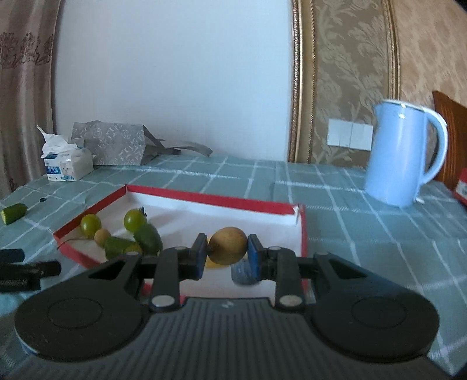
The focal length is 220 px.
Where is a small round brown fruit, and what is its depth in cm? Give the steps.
Pixel: (227, 244)
Edges: (227, 226), (227, 265)
Size in the image = 265 - 226 = 39 px
Actual size ~ 2.4 cm
Distance from the camera = focal length * actual size / size in the image = 220 * 2.4 / 39 = 13.5 cm
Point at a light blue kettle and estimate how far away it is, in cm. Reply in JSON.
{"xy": [396, 174], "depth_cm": 37.6}
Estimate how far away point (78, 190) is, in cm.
43.5
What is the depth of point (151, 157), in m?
0.633
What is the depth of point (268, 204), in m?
0.329
